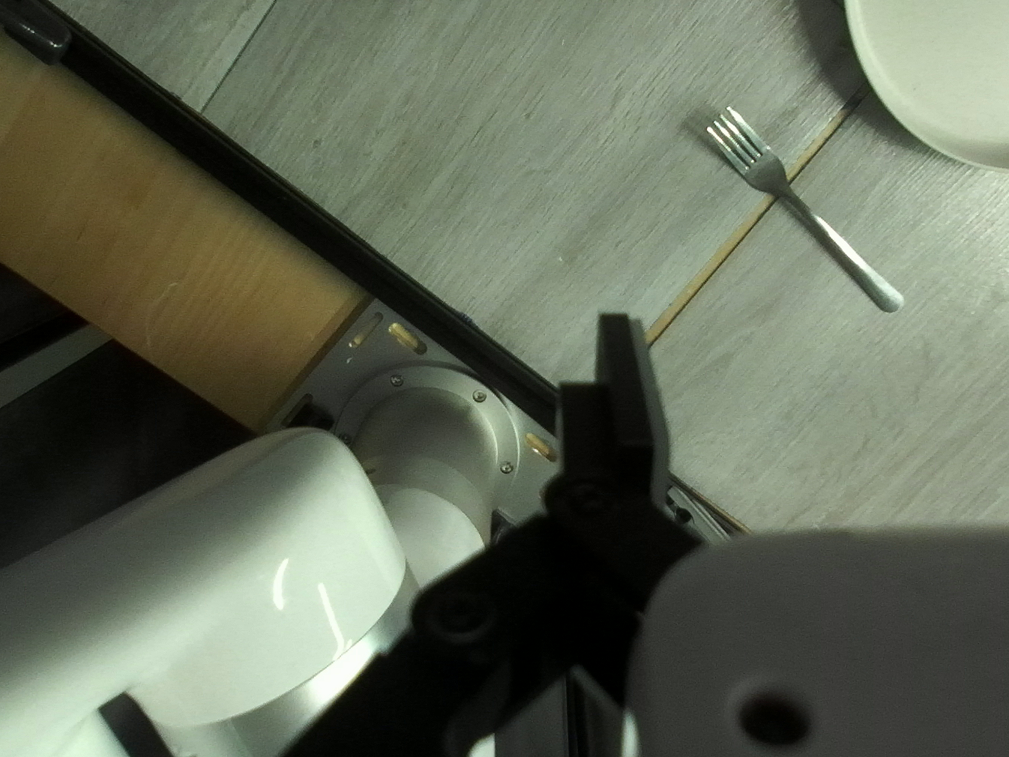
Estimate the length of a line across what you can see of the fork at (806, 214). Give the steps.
True size: about 17.7 cm
Endpoints: (716, 119), (896, 310)
Apparent size = sqrt((896 - 716)^2 + (310 - 119)^2) = 262 px
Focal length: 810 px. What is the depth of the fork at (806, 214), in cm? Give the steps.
Distance from the camera = focal length * true size / apparent size = 810 * 17.7 / 262 = 54.7 cm
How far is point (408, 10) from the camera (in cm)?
48.4
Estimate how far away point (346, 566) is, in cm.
26.6
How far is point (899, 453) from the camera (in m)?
0.57
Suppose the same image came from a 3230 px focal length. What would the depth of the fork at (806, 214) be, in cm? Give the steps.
Distance from the camera = focal length * true size / apparent size = 3230 * 17.7 / 262 = 218.2 cm
